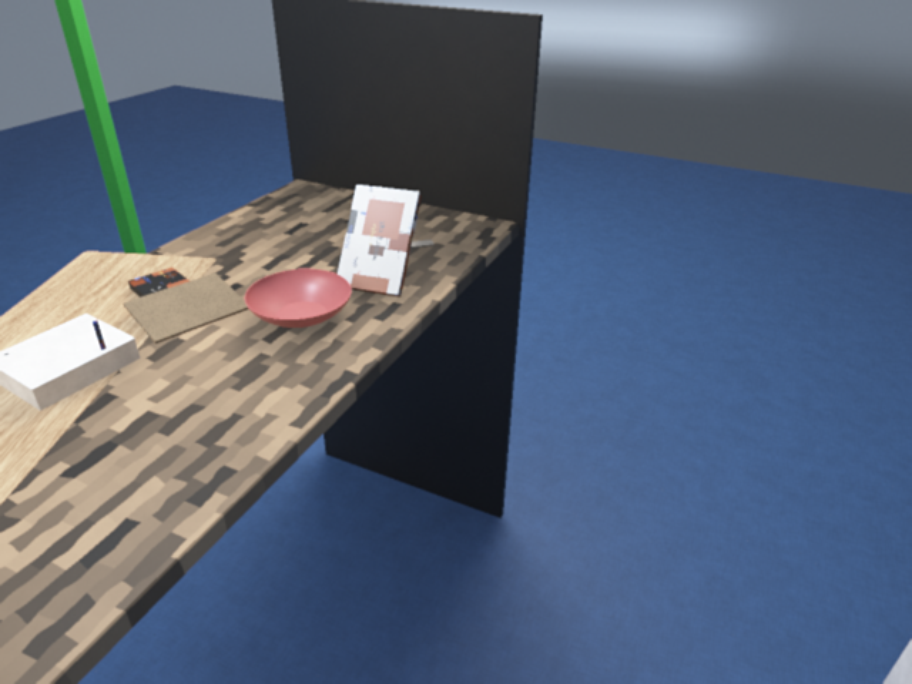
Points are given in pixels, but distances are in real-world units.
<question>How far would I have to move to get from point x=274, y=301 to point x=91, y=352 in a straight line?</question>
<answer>28.9 cm.</answer>
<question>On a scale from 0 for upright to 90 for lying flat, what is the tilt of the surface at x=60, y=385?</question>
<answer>1 deg.</answer>
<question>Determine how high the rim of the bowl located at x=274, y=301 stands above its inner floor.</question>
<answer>4.1 cm.</answer>
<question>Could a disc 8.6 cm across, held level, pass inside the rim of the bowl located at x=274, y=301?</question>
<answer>Yes.</answer>
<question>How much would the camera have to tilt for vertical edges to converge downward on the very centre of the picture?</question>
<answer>57 deg.</answer>
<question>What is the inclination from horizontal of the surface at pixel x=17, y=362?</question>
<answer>0 deg.</answer>
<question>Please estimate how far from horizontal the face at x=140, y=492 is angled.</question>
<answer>0 deg.</answer>
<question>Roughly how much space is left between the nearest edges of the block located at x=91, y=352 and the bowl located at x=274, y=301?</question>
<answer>16.7 cm.</answer>
